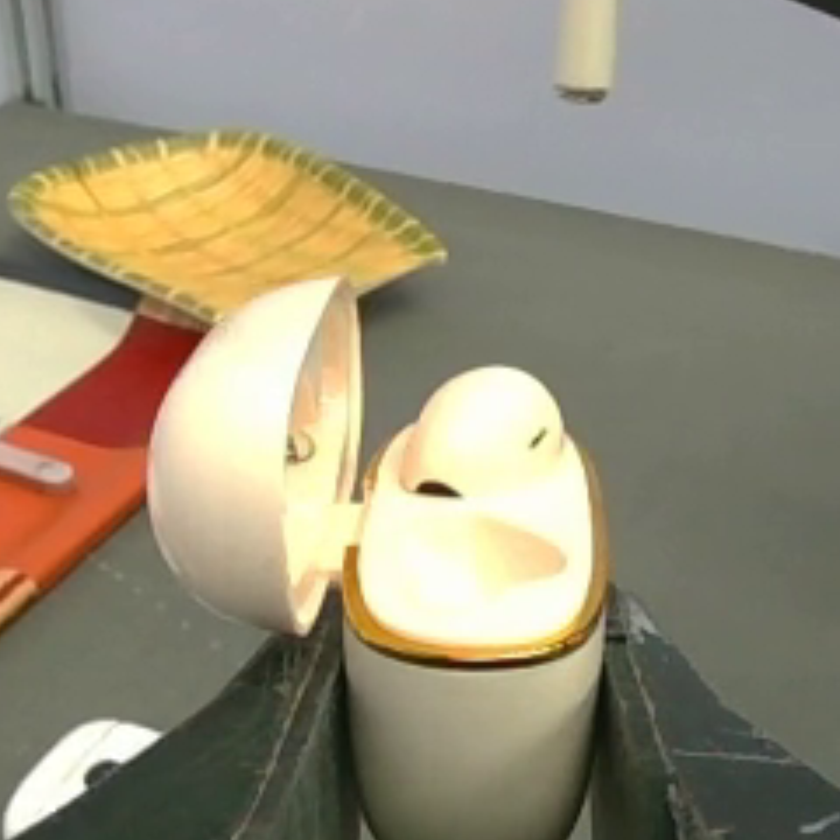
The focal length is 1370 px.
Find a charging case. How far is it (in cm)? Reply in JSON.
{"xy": [467, 589], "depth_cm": 11.2}
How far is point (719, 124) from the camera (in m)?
0.805
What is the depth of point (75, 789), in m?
0.384
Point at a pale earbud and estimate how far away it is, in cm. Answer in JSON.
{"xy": [491, 428], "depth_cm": 13.2}
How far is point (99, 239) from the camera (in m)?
0.713
